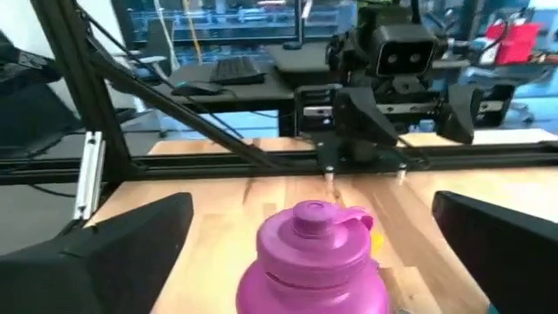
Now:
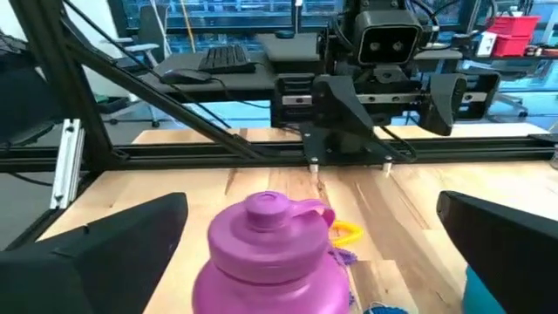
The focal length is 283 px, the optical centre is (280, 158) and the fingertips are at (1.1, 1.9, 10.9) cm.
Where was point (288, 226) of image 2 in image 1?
[333, 232]
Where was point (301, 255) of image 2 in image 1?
[347, 261]
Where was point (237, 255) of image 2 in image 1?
[286, 260]
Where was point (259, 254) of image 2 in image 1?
[306, 259]
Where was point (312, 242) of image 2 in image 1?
[357, 249]
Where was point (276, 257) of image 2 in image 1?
[323, 263]
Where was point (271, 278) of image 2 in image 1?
[316, 283]
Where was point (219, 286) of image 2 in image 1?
[263, 292]
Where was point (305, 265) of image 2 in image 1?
[350, 271]
